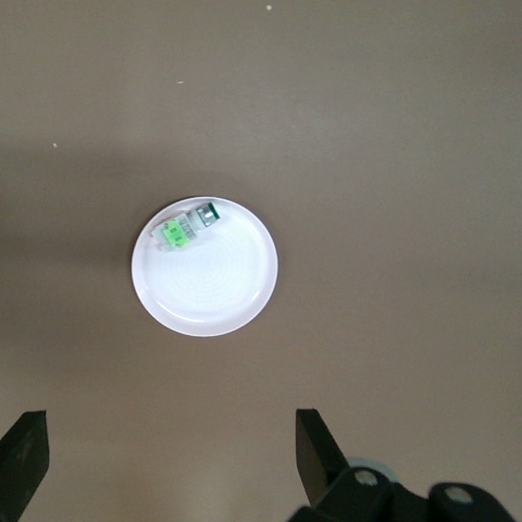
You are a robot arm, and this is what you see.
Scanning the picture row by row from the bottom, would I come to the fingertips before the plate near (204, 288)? yes
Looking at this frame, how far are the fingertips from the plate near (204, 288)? 39.6 cm
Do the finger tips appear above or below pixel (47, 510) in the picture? above
